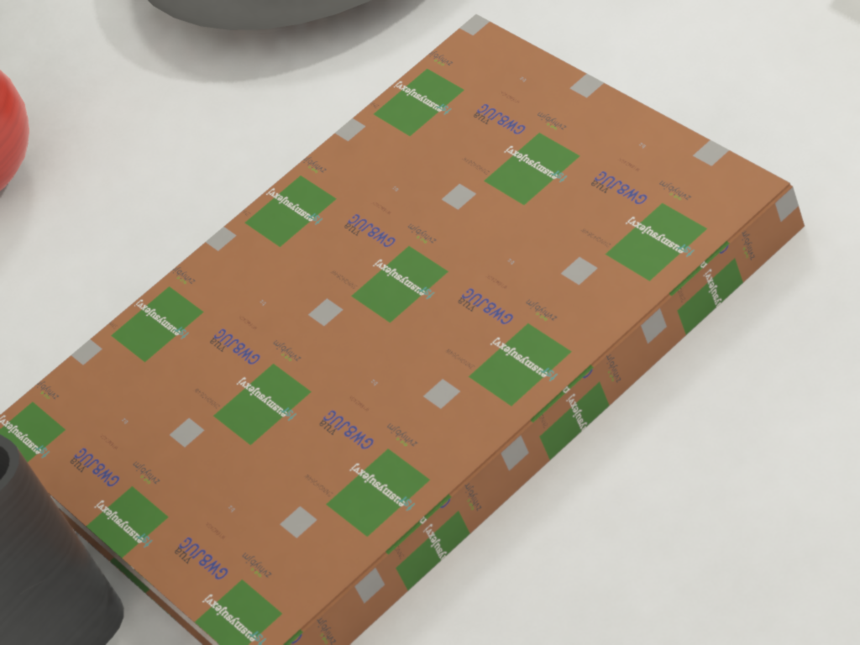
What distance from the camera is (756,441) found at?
787 mm

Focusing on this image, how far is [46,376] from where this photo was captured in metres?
0.88

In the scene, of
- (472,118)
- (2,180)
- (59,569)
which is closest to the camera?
(59,569)

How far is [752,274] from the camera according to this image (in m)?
0.83

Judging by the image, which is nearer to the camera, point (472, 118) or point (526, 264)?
point (526, 264)

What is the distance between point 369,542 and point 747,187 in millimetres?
172

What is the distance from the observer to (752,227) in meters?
0.82

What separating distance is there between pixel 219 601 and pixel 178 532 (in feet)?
0.11

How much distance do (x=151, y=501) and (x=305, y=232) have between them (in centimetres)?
11.8

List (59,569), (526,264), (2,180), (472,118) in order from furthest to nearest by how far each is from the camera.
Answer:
(2,180) → (472,118) → (526,264) → (59,569)

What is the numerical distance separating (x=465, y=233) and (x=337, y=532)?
0.409 feet

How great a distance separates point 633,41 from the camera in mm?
926

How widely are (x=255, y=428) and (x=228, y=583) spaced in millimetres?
61

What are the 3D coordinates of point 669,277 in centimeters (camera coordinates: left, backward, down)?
(-7.6, -81.5, -1.4)

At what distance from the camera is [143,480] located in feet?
2.72

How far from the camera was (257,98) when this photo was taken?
0.97m

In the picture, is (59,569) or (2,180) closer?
(59,569)

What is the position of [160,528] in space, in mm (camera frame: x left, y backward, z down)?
(86, -812, 65)

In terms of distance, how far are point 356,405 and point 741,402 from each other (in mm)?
123

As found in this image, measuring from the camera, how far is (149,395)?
33.58 inches

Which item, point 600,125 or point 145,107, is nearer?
point 600,125

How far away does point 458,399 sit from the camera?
809 mm

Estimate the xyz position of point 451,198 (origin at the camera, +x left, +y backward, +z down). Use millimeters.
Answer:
(-7, -871, -42)
